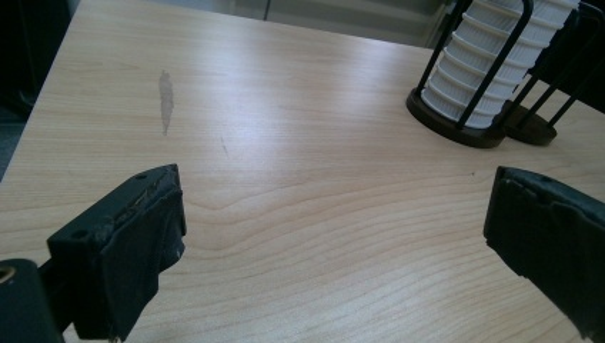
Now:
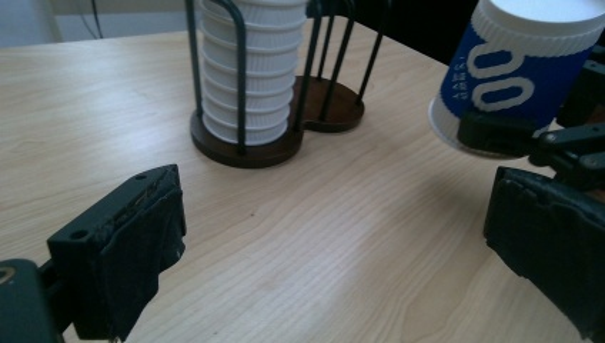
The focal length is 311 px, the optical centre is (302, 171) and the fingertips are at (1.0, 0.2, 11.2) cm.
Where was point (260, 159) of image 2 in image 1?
[474, 137]
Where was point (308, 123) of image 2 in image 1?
[508, 128]
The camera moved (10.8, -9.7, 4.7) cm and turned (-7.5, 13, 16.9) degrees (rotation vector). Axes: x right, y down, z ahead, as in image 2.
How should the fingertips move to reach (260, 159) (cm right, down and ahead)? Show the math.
Match in image 1: (474, 137)
Lens distortion: small
Corrected for the turn = (474, 137) rotated by (7.5, -13, -16.9) degrees = (374, 64)
Disparity in x = 374 - 260 = 114 px
Pixels from centre = 374 - 302 = 72 px
Depth = (focal length * move right - pixels from centre * move ahead) / disparity = (311 * 10.8 - 72 * 4.7) / 114 = (3358.8 - 338.4) / 114 = 3020.4 / 114 = 26.5 cm
Right of the camera = (x - centre x) * depth / focal length = (260 - 302) * 26.5 / 311 = -3.6 cm
Down from the camera = (y - centre y) * depth / focal length = (159 - 171) * 26.5 / 311 = -1.0 cm
From the fingertips = (right, down, depth) - fingertips = (-3.6, -1.0, 26.5) - (1.0, 0.2, 11.2) = (-4.6, -1.2, 15.3) cm
Between the fingers? no
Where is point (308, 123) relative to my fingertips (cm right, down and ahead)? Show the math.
Match in image 1: (508, 128)
Lens distortion: small
Corrected for the turn = (508, 128) rotated by (7.5, -13, -16.9) degrees = (400, 48)
Disparity in x = 400 - 308 = 92 px
Pixels from centre = 400 - 302 = 98 px
Depth = (focal length * move right - pixels from centre * move ahead) / disparity = (311 * 10.8 - 98 * 4.7) / 92 = (3358.8 - 460.6) / 92 = 2898.2 / 92 = 31.5 cm
Right of the camera = (x - centre x) * depth / focal length = (308 - 302) * 31.5 / 311 = 0.6 cm
Down from the camera = (y - centre y) * depth / focal length = (123 - 171) * 31.5 / 311 = -4.9 cm
From the fingertips = (right, down, depth) - fingertips = (0.6, -4.9, 31.5) - (1.0, 0.2, 11.2) = (-0.4, -5.1, 20.3) cm
Between the fingers? no
